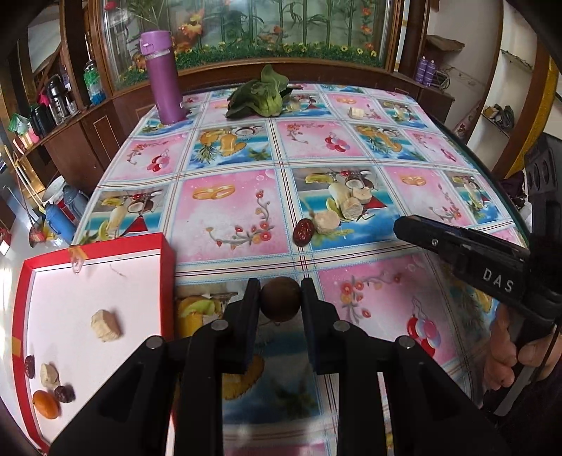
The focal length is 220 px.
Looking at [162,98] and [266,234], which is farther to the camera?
[162,98]

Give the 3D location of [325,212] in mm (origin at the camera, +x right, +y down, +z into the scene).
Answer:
(47, -19, 218)

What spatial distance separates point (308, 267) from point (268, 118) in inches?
12.17

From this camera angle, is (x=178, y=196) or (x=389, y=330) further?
(x=178, y=196)

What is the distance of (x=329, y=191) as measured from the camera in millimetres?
256

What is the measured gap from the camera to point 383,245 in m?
0.211

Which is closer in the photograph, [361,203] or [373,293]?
[373,293]

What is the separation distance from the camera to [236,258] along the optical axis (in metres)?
0.201

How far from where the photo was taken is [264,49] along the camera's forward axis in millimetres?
901

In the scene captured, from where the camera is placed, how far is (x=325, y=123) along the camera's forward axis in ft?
1.203

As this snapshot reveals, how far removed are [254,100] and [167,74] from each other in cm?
19.2

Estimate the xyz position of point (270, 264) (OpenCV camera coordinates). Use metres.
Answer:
(-0.008, 0.031, 0.198)

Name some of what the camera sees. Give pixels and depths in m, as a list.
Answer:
- dark brown round fruit (280, 299): 0.104 m

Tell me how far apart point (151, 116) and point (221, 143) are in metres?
0.253

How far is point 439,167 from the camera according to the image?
310mm

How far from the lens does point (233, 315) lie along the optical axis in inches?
3.46

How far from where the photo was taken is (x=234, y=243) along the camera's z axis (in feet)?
0.692

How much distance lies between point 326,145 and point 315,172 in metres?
0.080
